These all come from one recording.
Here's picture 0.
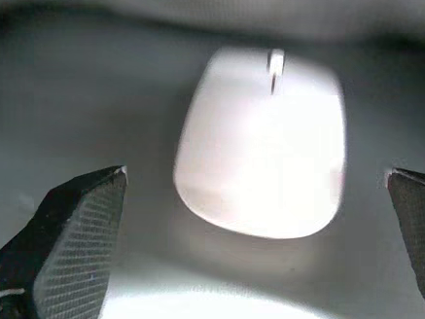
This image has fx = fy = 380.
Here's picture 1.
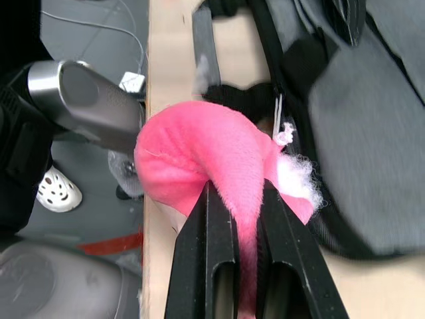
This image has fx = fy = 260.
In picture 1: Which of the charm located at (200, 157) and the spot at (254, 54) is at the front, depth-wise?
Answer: charm located at (200, 157)
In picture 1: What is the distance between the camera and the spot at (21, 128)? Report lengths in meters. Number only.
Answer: 0.25
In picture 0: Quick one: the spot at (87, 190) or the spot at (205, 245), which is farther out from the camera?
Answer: spot at (205, 245)
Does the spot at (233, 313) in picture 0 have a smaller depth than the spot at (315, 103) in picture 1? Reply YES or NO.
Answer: YES
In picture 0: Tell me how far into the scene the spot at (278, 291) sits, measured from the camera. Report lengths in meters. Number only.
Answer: 0.11
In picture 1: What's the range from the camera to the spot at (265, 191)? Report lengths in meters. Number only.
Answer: 0.07
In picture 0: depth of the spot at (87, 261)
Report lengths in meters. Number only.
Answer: 0.07
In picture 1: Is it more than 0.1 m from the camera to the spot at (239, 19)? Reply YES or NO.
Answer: YES
